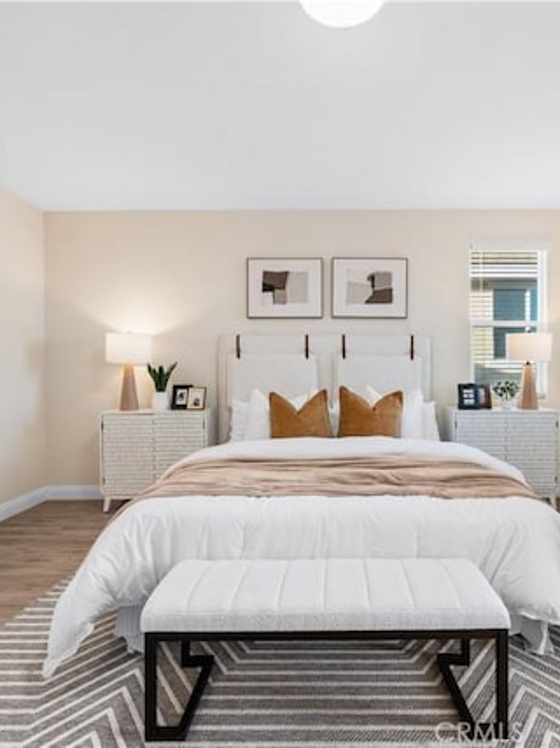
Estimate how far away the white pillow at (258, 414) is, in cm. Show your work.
Edge pixels: (256, 389), (256, 439)
Physical size ~ 38.9 cm
Size in pixels = 439 - 389 = 50 px
Focal length ~ 510 px
Distance from the camera = focal length * physical size / size in pixels = 510 * 38.9 / 50 = 396.8 cm
